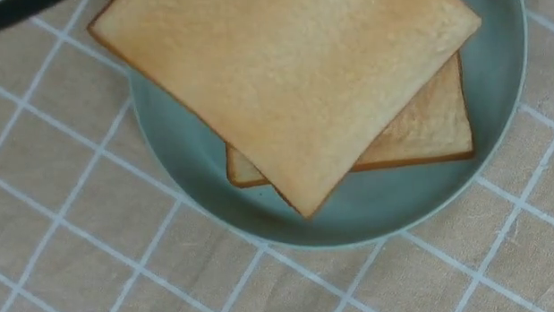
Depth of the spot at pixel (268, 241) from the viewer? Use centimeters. 37.7 cm
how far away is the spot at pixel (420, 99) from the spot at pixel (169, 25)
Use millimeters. 115 mm
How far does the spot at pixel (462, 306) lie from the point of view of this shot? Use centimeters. 36.8 cm
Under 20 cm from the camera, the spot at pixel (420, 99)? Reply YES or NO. NO
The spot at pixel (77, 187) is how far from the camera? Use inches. 16.8 in
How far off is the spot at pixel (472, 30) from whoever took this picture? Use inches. 13.8 in
